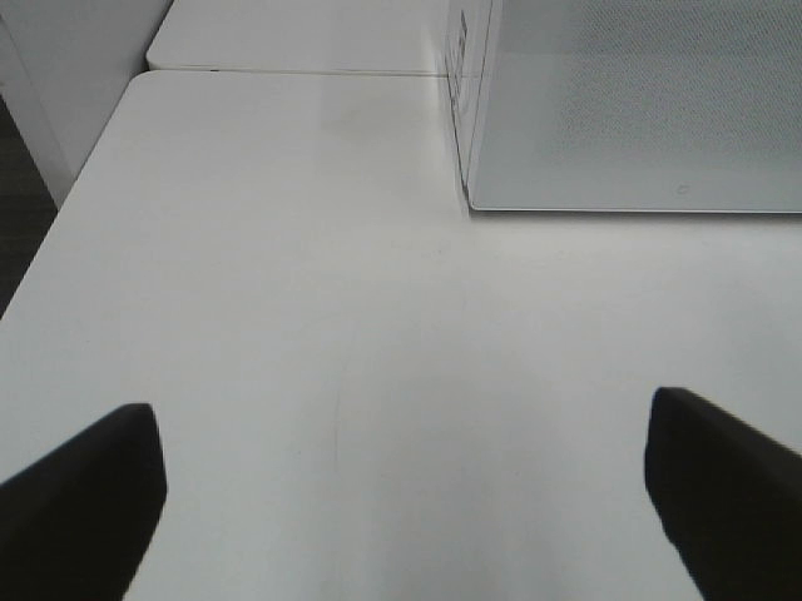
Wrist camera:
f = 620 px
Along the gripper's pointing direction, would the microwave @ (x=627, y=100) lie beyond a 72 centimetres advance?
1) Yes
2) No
2) No
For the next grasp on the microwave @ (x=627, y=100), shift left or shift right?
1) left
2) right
2) right
